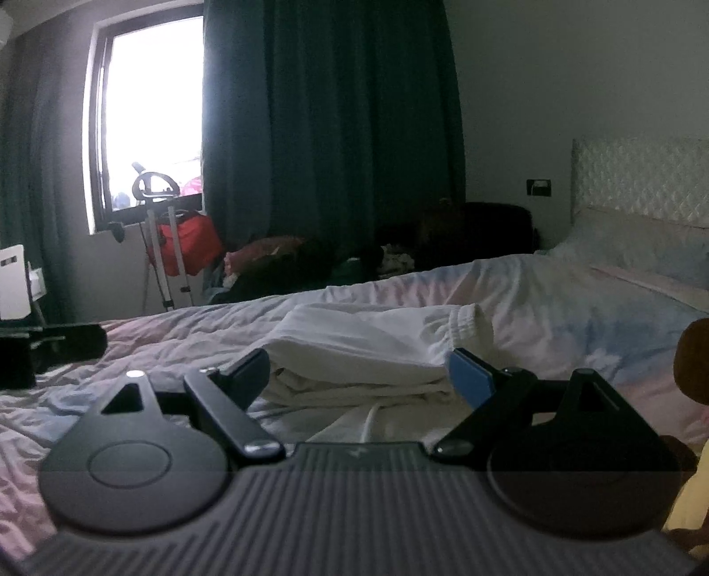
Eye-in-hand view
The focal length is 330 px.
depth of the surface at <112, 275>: About 5.1 ft.
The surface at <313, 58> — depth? About 4.9 ft.
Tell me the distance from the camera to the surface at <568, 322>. About 1.9 ft.
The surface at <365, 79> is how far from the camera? About 5.1 ft.
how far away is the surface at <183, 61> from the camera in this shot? About 4.9 ft.
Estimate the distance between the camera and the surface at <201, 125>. About 4.8 ft.
